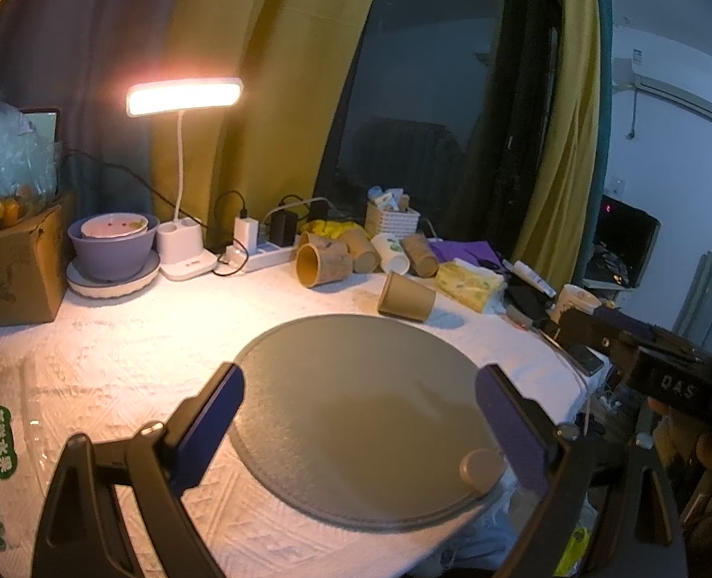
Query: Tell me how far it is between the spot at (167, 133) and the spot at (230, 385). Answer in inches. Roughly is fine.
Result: 19
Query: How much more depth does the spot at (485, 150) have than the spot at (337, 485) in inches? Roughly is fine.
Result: 37
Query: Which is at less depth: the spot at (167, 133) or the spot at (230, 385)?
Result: spot at (230, 385)
